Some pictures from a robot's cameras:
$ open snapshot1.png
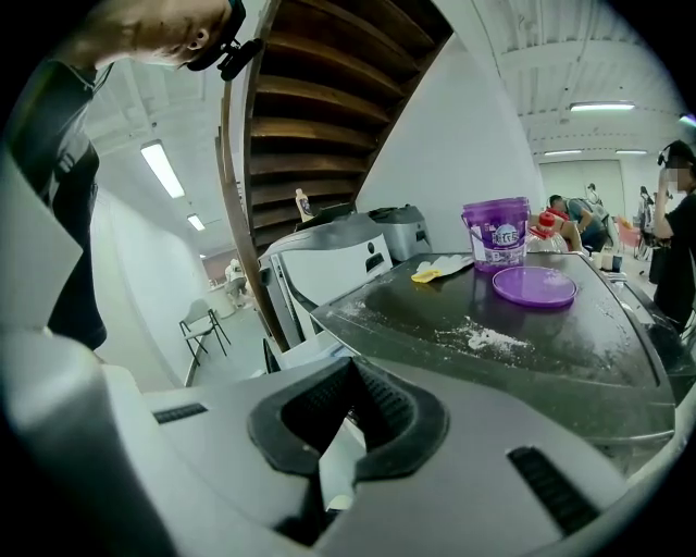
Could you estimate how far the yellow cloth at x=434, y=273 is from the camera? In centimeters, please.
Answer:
36.4 centimetres.
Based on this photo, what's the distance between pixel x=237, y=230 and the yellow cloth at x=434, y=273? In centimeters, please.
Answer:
About 159.3 centimetres apart.
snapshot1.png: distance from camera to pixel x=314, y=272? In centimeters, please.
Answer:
Pixel x=314, y=272 sits about 61.4 centimetres away.
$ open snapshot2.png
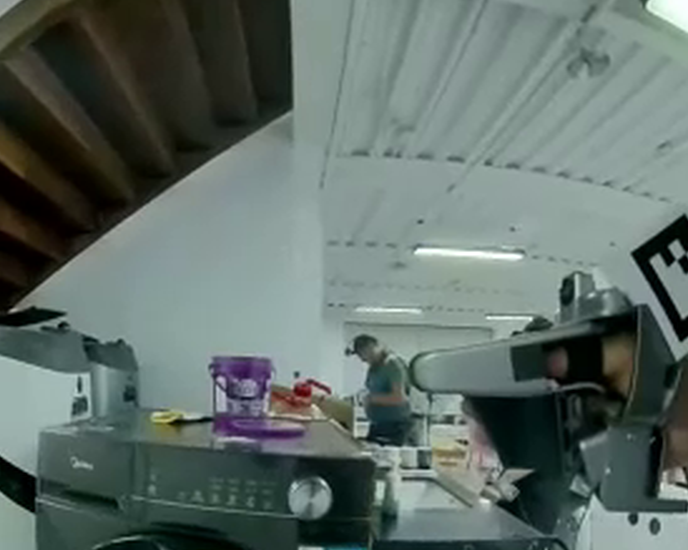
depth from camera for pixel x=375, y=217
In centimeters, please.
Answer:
About 402.5 centimetres.
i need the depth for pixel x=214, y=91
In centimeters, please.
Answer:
The depth is 185.2 centimetres.
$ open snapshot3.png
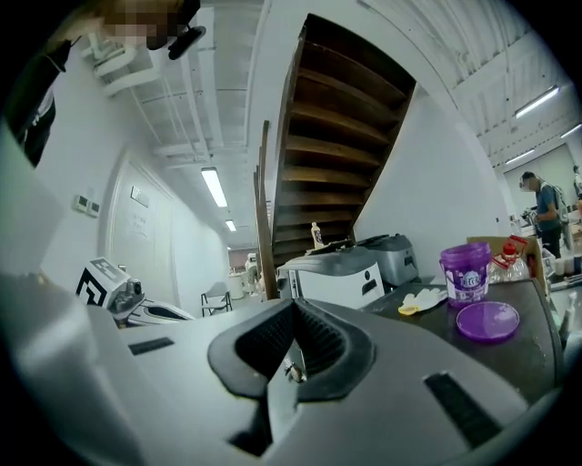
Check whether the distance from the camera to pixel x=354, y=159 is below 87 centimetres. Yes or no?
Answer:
no
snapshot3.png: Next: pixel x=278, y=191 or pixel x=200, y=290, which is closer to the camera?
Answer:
It looks like pixel x=278, y=191 is nearer.
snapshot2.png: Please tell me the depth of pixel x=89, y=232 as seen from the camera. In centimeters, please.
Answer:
184.1 centimetres.
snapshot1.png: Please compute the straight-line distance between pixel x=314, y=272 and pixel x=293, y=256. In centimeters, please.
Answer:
Best guess: 10.9 centimetres.
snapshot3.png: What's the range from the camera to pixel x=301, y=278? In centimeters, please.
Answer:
Depth: 75.7 centimetres.
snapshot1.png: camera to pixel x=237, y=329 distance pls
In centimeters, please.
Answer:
246.6 centimetres.
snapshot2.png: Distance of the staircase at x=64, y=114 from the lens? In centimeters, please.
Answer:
119.3 centimetres, roughly.
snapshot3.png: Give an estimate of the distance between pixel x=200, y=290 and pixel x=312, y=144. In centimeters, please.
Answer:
That's roughly 282.9 centimetres.
